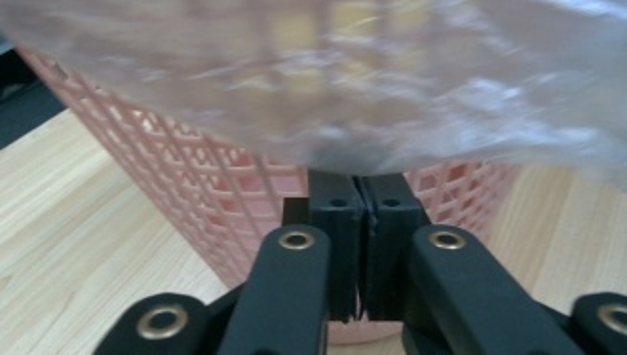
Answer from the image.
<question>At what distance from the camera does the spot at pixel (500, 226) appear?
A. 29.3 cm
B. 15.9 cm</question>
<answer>A</answer>
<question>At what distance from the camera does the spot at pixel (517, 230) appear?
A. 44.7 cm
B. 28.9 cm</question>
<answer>B</answer>
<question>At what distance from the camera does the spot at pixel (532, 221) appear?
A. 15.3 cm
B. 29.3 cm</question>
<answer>B</answer>
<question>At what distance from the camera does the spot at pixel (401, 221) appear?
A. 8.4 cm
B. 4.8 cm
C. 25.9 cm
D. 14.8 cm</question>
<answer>A</answer>
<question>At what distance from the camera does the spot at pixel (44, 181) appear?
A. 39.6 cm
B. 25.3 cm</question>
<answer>A</answer>
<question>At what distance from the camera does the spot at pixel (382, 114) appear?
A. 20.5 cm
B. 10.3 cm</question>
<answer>B</answer>
